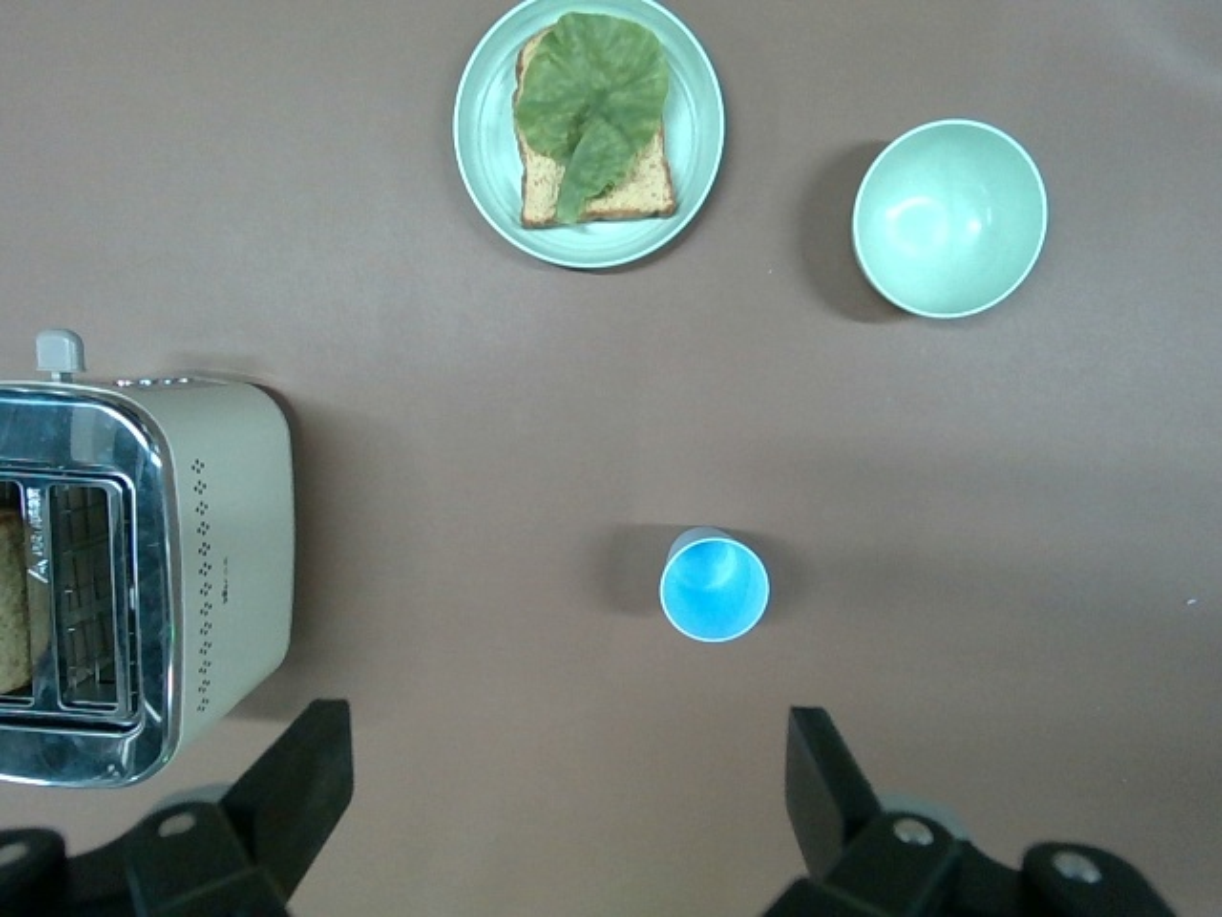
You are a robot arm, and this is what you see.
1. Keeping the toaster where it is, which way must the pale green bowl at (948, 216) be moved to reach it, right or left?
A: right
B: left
B
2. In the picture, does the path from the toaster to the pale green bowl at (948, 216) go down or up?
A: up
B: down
A
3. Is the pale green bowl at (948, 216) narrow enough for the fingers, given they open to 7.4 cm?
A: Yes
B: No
B
